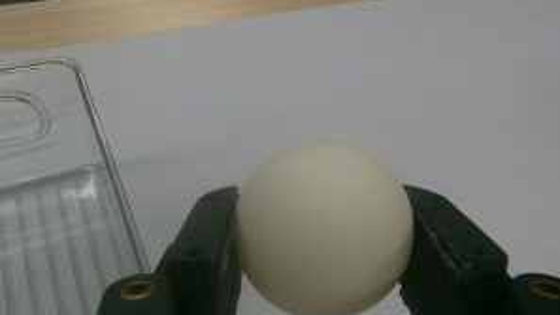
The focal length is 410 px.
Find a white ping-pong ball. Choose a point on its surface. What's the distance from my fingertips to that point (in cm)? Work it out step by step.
Where the fingertips would meet: pixel (314, 221), depth ≈ 11.4 cm
White ping-pong ball: pixel (325, 232), depth ≈ 7.1 cm
Forward = object depth − fingertip depth = 7.1 − 11.4 = -4.3 cm
Right of the fingertips ≈ -0.2 cm
Down from the fingertips ≈ -0.1 cm
Total distance = √(forward² + right² + down²) = √((-4.3)² + (-0.2)² + (-0.1)²) = 4.3 cm
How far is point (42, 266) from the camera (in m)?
0.204
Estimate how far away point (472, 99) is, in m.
0.334
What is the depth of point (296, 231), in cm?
7.2
